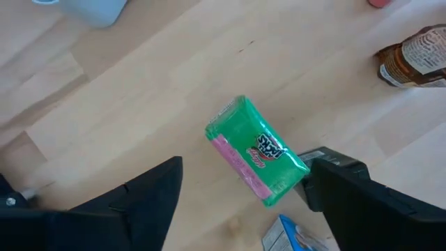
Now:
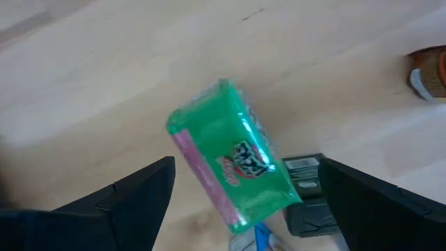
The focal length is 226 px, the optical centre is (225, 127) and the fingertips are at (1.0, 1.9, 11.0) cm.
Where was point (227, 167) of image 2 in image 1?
[255, 155]
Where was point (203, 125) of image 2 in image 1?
[232, 128]
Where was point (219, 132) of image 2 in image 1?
[244, 130]
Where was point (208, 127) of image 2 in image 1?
[236, 129]
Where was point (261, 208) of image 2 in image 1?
[284, 182]
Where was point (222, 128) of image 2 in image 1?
[246, 128]
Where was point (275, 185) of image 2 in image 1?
[291, 162]
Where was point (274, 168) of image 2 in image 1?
[287, 150]
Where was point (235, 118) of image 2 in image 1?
[254, 119]
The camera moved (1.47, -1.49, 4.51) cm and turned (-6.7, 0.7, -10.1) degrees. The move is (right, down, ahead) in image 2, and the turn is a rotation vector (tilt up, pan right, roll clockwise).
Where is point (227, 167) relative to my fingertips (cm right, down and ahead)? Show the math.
Match in image 1: (255, 155)
Lens distortion: small
Without the rotation = (255, 155) rotated by (6.7, -0.7, 10.1) degrees = (249, 133)
Disparity in y = 133 - 167 = -34 px
Pixels from centre = 133 - 127 = 6 px
Depth = (focal length · move down - pixels from centre · move ahead) / disparity = (226 · (-1.49) - 6 · 4.51) / (-34) = (-336.74 - 27.06) / (-34) = -363.8 / (-34) = 10.7 cm
Right of the camera = (x - centre x) · depth / focal length = (227 - 225) · 10.7 / 226 = 0.1 cm
Down from the camera = (y - centre y) · depth / focal length = (167 - 127) · 10.7 / 226 = 1.9 cm
From the fingertips = (right, down, depth) - fingertips = (0.1, 1.9, 10.7) - (1.0, 1.9, 11.0) = (-0.9, 0.0, -0.3) cm
Would the fingertips close on that exact spot? yes
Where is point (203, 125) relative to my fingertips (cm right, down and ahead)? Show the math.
Match in image 1: (232, 128)
Lens distortion: small
Without the rotation = (232, 128) rotated by (6.7, -0.7, 10.1) degrees = (231, 103)
Disparity in x = 231 - 203 = 28 px
Pixels from centre = 231 - 225 = 6 px
Depth = (focal length · move right - pixels from centre · move ahead) / disparity = (226 · 1.47 - 6 · 4.51) / 28 = (332.22 - 27.06) / 28 = 305.16 / 28 = 10.9 cm
Right of the camera = (x - centre x) · depth / focal length = (203 - 225) · 10.9 / 226 = -1.1 cm
Down from the camera = (y - centre y) · depth / focal length = (125 - 127) · 10.9 / 226 = -0.1 cm
From the fingertips = (right, down, depth) - fingertips = (-1.1, -0.1, 10.9) - (1.0, 1.9, 11.0) = (-2.1, -2.0, -0.1) cm
Would the fingertips close on that exact spot? no
